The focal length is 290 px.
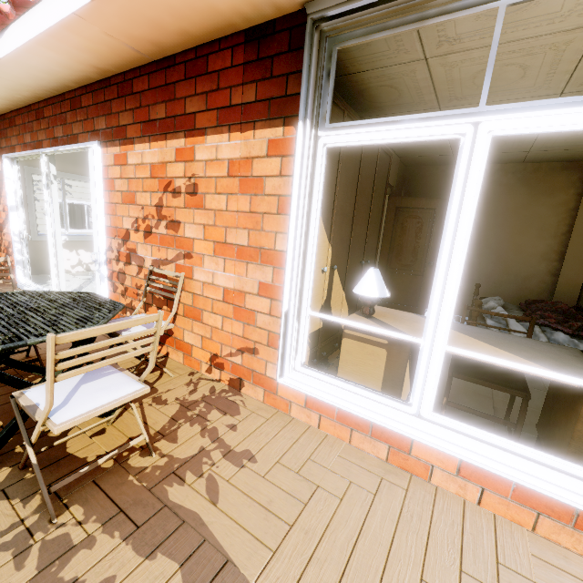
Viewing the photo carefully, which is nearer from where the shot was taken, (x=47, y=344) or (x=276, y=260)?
(x=47, y=344)

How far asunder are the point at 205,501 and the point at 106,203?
124 inches

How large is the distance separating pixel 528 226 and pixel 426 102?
3409 millimetres

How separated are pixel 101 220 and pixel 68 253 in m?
4.16

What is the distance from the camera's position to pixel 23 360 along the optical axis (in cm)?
271

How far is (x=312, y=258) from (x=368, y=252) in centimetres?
179

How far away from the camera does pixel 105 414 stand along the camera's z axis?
203 centimetres

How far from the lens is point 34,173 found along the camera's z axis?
5.69 m

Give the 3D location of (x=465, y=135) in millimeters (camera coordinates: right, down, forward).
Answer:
(867, -781, 1457)

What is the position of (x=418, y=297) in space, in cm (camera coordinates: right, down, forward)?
(232, 11, 532)

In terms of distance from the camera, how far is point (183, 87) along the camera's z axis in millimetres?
2373

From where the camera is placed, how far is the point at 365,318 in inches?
86.3

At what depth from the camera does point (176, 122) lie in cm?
247

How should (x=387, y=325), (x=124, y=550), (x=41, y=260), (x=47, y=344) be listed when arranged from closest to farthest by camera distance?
(x=47, y=344) < (x=124, y=550) < (x=387, y=325) < (x=41, y=260)

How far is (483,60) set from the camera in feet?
7.41

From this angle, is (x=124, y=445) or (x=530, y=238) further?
(x=530, y=238)

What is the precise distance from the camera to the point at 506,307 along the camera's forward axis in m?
4.33

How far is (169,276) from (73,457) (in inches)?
62.0

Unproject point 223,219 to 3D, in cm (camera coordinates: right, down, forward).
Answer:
(-54, -57, 234)

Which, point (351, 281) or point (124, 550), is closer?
point (124, 550)

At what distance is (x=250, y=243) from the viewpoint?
2225 mm

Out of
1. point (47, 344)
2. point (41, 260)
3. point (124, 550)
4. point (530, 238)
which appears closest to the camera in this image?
point (47, 344)

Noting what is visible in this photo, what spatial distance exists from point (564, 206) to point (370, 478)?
218 inches
